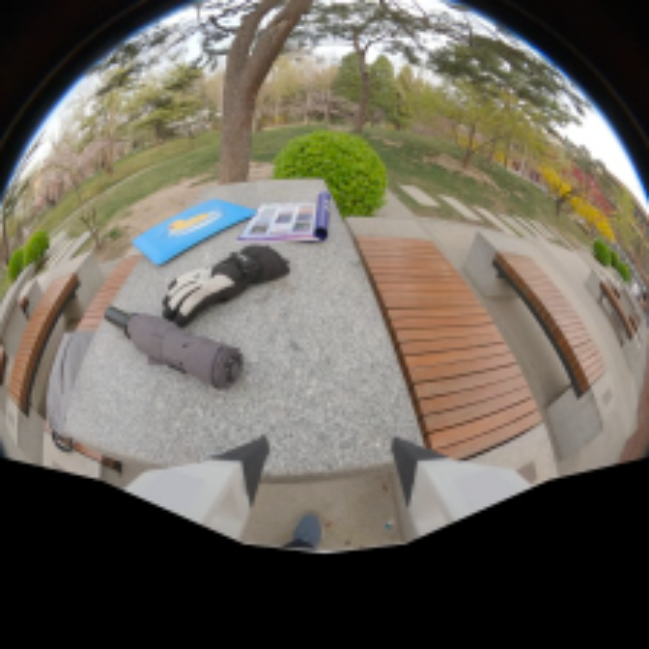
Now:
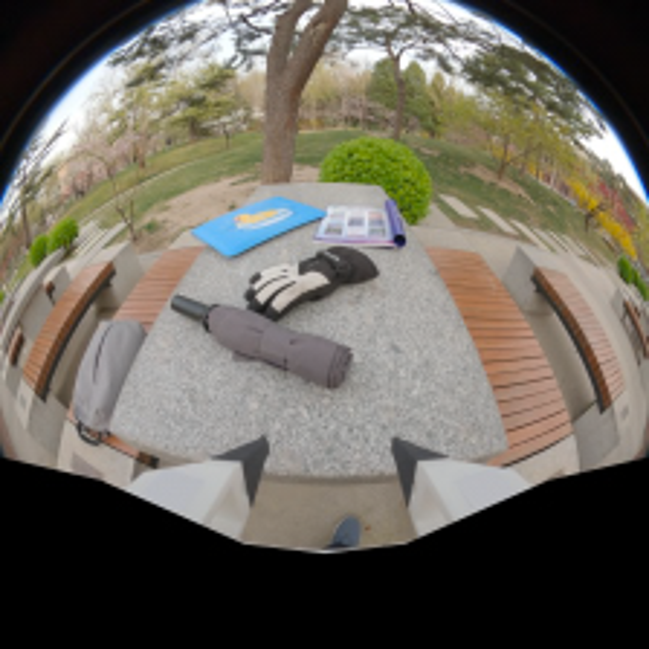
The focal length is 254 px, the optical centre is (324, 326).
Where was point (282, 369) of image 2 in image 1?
[182, 371]
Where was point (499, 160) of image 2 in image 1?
[465, 149]
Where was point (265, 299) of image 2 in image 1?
[175, 305]
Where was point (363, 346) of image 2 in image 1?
[262, 345]
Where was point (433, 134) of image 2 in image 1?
[398, 126]
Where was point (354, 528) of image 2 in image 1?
[314, 525]
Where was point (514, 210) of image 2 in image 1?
[478, 197]
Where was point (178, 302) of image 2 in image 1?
[109, 313]
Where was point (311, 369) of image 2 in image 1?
[199, 371]
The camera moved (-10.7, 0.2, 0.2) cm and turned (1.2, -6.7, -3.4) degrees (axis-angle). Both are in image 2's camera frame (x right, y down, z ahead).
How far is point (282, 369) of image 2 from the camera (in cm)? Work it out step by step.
Same point in image 1: (182, 371)
Lens distortion: too large to triangulate
Depth by eye ≈ 32.7 cm
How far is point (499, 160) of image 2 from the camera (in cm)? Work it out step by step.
Same point in image 1: (465, 149)
Lens distortion: too large to triangulate
Depth by eye ≈ 375.0 cm
